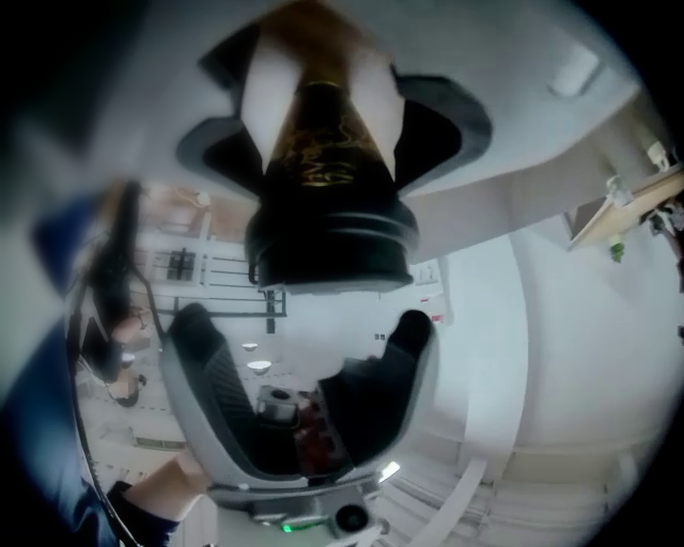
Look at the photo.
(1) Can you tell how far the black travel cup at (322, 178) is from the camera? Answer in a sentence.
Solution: Its depth is about 3.1 in.
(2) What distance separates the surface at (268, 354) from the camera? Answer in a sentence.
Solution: I'd estimate 172.8 in.
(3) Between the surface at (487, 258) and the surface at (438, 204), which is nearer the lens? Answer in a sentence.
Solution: The surface at (438, 204) is nearer the lens.
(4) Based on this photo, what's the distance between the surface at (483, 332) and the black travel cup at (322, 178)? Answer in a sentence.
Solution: That's roughly 66.7 in.
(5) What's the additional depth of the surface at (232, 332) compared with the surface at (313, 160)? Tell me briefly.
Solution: 152.1 in.
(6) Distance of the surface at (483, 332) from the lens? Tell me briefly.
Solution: Close to 42.2 in.
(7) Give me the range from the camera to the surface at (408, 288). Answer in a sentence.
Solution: I'd estimate 77.8 in.
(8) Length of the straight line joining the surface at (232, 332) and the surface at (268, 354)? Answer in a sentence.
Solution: The distance is about 49.3 in.
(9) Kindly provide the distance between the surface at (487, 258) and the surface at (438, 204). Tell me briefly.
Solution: Just about 54.6 in.
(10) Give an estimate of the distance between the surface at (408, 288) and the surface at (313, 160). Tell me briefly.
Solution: Around 83.4 in, point to point.
